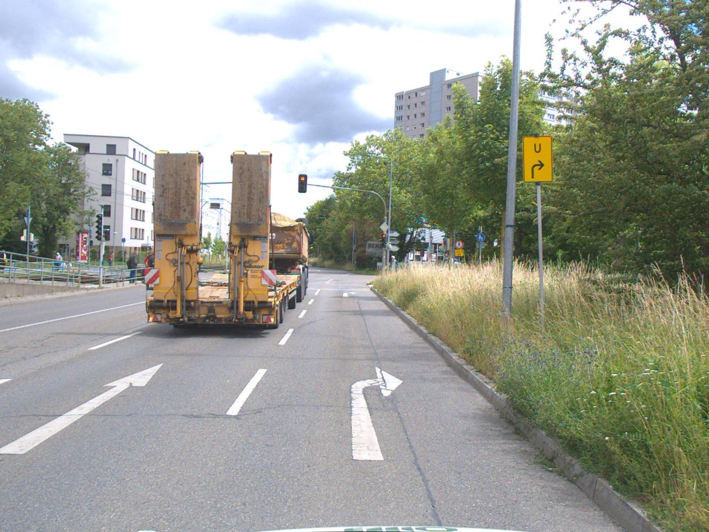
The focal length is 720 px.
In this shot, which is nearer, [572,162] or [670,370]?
[670,370]

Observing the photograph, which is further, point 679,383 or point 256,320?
point 256,320

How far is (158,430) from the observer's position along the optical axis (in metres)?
6.50

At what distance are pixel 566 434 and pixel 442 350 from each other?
6.56m

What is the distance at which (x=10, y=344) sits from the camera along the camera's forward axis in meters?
12.6

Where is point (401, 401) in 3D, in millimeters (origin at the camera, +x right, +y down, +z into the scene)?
(537, 1486, 8239)

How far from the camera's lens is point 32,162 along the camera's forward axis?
242 feet

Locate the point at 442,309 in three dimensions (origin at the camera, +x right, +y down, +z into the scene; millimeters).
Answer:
(1646, 774, 13418)

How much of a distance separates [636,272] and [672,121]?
9.37 ft

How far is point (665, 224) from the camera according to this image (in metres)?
10.9

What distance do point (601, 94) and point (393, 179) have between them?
64710mm

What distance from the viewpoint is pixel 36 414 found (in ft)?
23.7

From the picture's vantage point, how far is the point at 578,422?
200 inches

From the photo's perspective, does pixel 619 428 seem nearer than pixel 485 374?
Yes

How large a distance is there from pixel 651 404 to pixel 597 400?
0.62 m

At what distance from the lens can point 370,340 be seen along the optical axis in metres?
14.0

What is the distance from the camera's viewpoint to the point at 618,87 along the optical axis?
11.1 m

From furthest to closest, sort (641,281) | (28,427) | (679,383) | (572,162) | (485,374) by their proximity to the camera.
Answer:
(572,162)
(641,281)
(485,374)
(28,427)
(679,383)

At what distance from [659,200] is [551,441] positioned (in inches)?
242

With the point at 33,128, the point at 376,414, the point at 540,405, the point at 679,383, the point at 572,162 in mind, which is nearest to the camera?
the point at 679,383

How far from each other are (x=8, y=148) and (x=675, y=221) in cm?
7426

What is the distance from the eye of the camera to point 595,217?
13510 mm

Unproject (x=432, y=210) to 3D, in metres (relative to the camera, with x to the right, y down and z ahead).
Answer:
(3.26, -2.20, 29.71)
